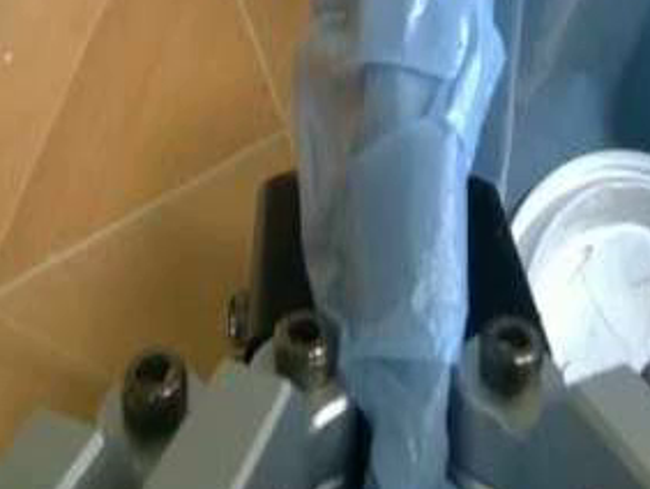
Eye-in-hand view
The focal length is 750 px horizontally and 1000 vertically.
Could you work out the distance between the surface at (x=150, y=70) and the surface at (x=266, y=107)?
I'd say 78 millimetres.
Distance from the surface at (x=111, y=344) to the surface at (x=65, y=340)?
Close to 27 millimetres.
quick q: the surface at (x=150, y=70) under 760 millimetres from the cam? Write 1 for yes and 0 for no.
1
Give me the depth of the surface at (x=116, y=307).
The camera is 434 millimetres from the surface at (x=116, y=307).
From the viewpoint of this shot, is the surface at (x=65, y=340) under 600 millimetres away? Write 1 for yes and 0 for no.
1
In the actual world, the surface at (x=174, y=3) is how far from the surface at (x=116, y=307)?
Roughly 158 millimetres.
